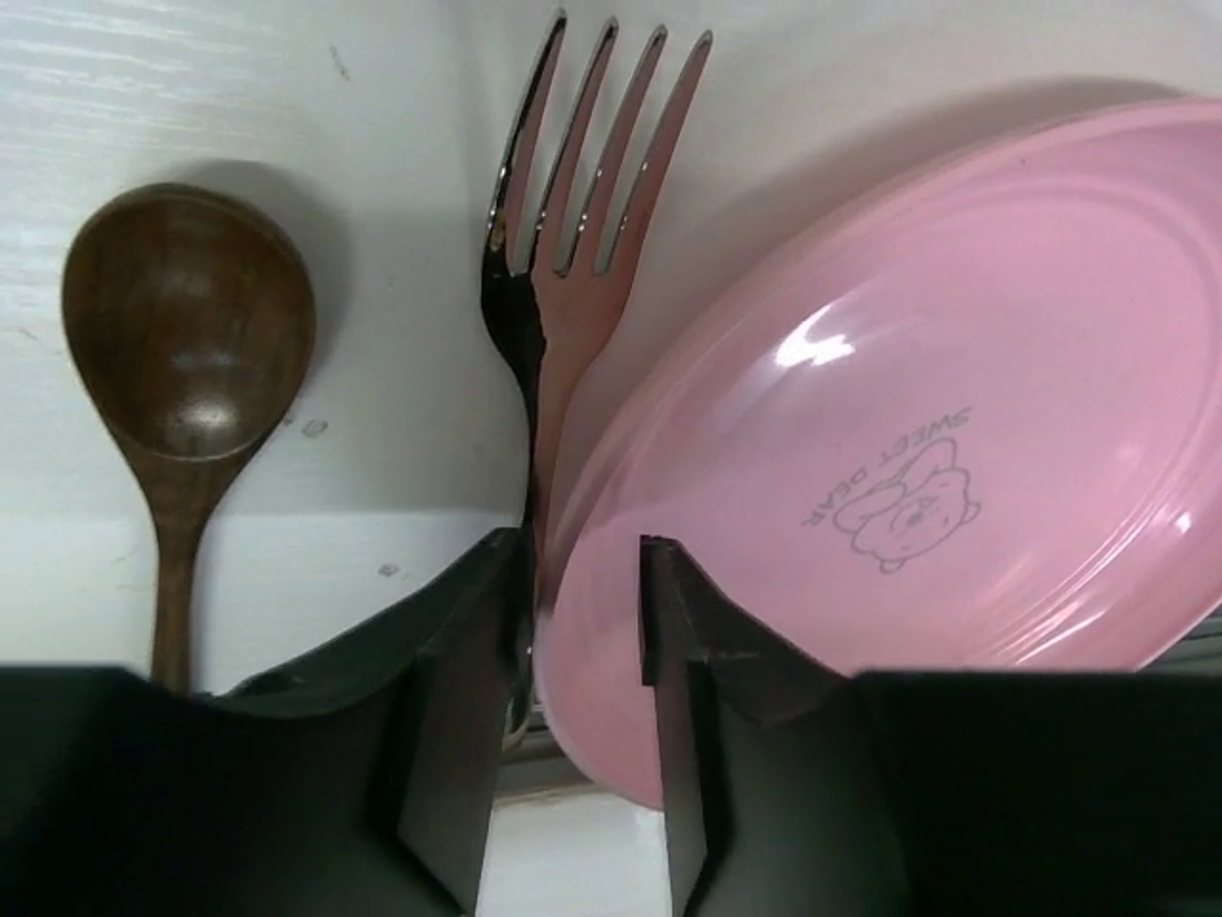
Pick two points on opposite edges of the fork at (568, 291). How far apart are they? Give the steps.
Real size ≈ 2.5 cm
Edges: (483, 264), (623, 309)
Size in the image = √((623 - 483)² + (309 - 264)²) = 147 px
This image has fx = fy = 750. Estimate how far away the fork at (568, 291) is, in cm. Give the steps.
Depth = focal length × real size / size in the image = 750 × 2.5 / 147 = 12.8 cm
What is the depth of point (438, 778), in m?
0.075
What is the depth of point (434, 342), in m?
0.129
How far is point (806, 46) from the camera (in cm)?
11.4
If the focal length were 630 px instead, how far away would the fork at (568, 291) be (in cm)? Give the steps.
Depth = focal length × real size / size in the image = 630 × 2.5 / 147 = 10.7 cm
